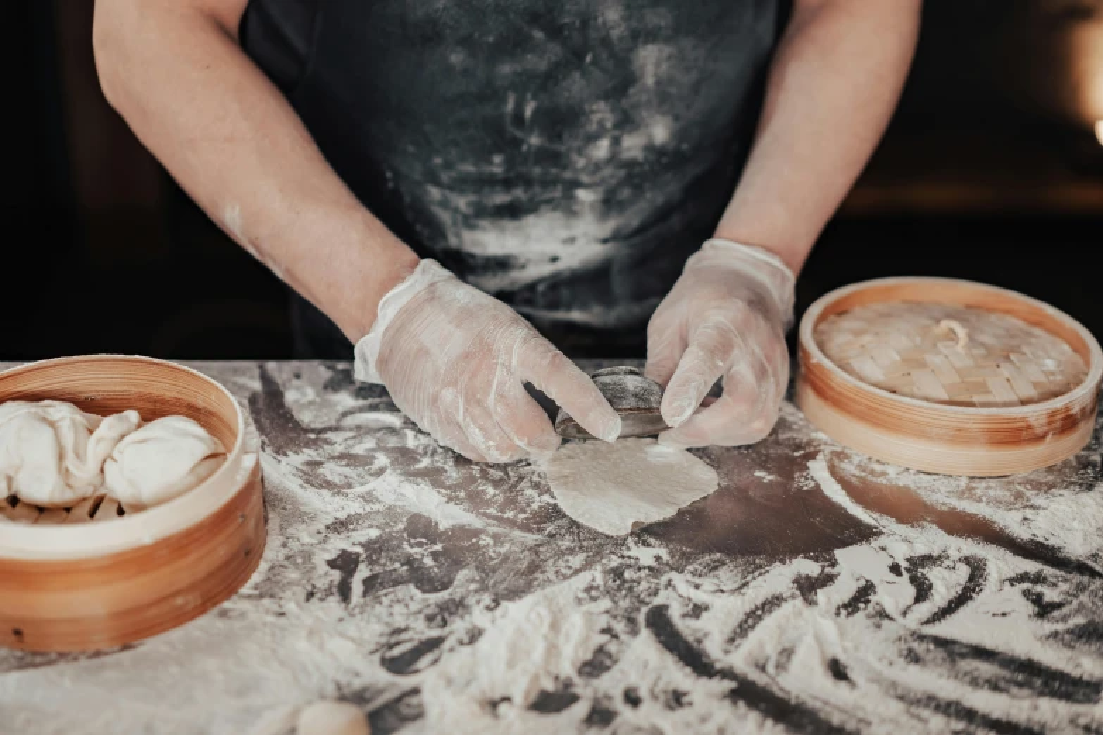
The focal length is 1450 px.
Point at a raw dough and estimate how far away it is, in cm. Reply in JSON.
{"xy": [626, 482], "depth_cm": 87.6}
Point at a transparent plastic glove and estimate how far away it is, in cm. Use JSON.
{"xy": [474, 371], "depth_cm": 86.8}
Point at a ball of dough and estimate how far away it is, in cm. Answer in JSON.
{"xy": [161, 462], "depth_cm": 76.5}
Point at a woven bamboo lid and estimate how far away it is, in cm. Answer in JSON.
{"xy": [950, 354], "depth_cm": 92.4}
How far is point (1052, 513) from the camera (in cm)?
86.9
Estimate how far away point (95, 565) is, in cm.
71.9
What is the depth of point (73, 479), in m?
0.78
